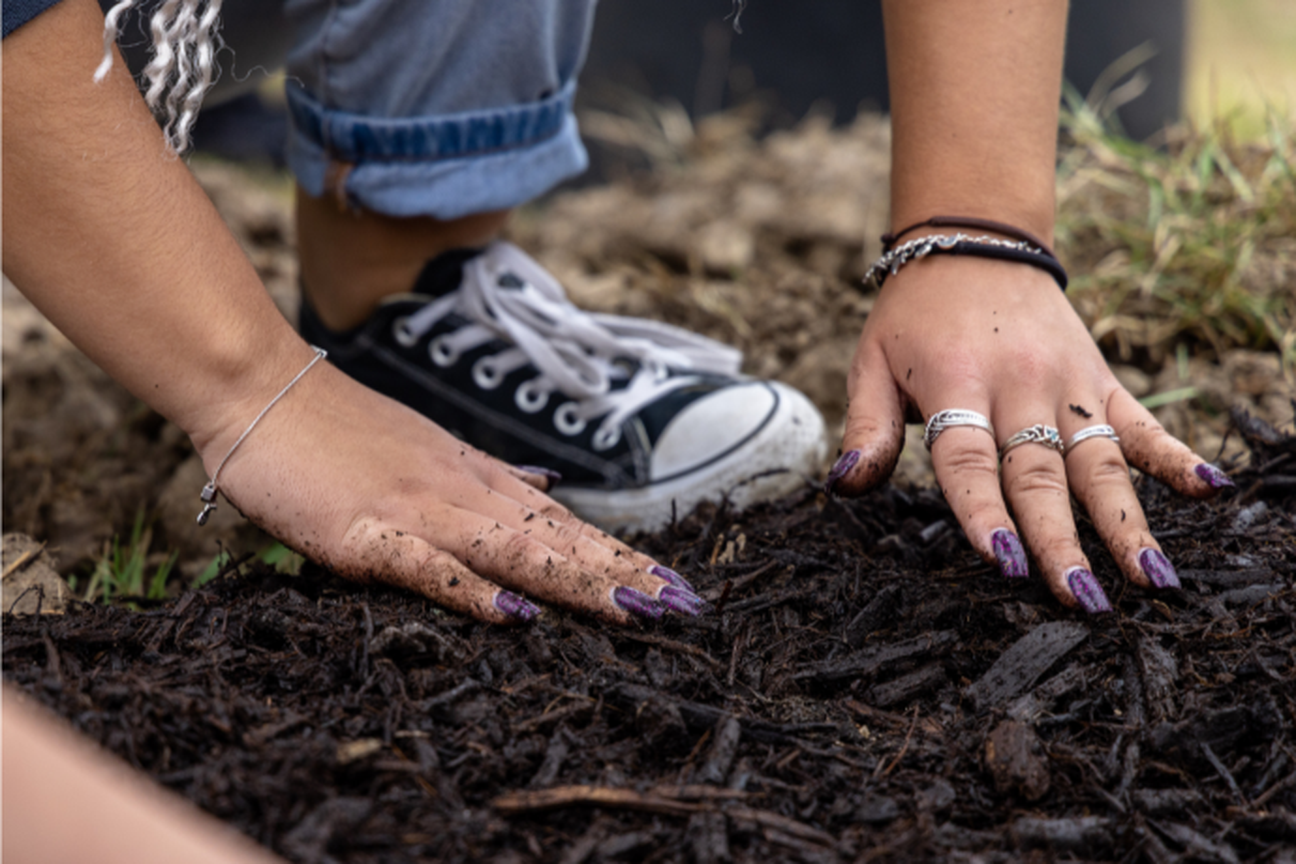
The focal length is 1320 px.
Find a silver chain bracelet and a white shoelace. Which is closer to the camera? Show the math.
Silver chain bracelet: at (245, 434), depth: about 43.4 cm
White shoelace: at (562, 344), depth: about 58.1 cm
Compare the depths: 43.4 < 58.1
Closer to the camera: silver chain bracelet
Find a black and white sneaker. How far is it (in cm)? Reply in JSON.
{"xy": [579, 393], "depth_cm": 57.3}
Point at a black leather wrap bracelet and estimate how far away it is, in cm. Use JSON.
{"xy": [968, 250], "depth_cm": 47.1}
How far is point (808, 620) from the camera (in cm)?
43.9
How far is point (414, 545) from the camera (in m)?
0.427
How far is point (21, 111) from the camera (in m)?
0.390
